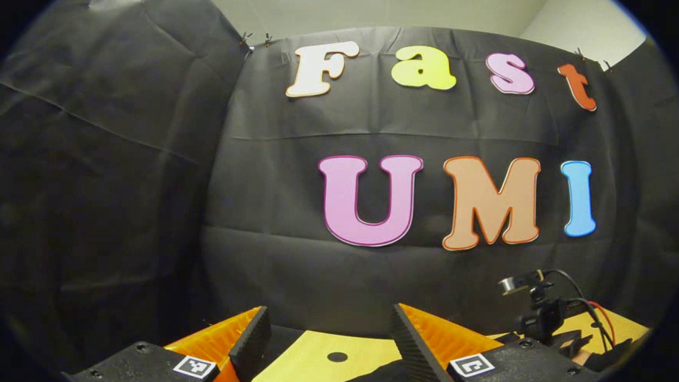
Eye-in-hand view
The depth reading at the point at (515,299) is 535 mm.
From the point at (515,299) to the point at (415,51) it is 1051 mm.
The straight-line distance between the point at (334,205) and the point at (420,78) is 587 mm.
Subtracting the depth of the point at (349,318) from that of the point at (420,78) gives 98 mm.
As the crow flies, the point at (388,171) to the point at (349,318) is 517 mm.
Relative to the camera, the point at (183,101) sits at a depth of 623 mm.
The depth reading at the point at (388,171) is 699 mm.
